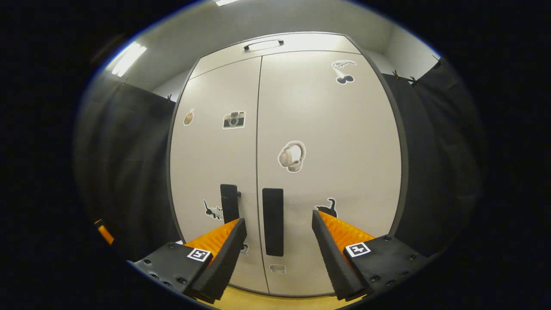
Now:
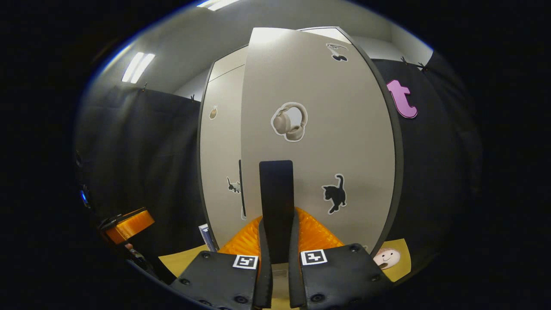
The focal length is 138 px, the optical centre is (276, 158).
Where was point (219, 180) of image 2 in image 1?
[192, 202]
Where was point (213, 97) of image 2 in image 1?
[190, 99]
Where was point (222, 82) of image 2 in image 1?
[202, 82]
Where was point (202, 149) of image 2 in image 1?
[171, 161]
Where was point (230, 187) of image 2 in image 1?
[207, 211]
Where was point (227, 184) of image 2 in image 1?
[203, 208]
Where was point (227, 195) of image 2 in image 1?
[204, 221]
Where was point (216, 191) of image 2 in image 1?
[189, 215]
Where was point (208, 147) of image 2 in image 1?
[180, 160]
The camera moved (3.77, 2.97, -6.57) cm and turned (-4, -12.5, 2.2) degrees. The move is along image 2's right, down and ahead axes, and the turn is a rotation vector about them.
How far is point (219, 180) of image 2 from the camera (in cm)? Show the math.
Same point in image 1: (192, 202)
Lens distortion: too large to triangulate
Estimated depth ≈ 36.6 cm
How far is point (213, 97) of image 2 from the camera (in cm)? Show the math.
Same point in image 1: (190, 99)
Lens distortion: too large to triangulate
Estimated depth ≈ 38.7 cm
